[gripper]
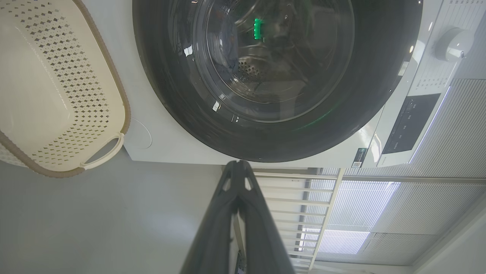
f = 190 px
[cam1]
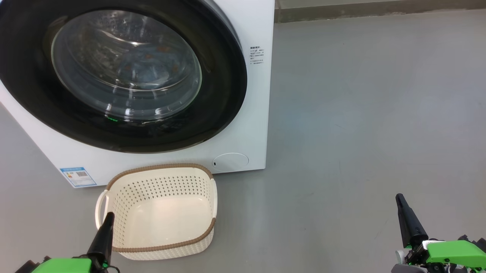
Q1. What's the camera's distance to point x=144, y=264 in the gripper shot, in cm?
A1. 64.0 centimeters

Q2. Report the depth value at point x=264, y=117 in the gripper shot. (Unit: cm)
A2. 40.9 centimeters

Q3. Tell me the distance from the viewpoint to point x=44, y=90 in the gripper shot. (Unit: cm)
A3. 35.0 centimeters

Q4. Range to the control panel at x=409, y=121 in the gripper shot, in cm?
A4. 38.4 centimeters

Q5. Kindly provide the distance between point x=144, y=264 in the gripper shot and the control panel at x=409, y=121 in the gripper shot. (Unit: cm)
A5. 90.5 centimeters

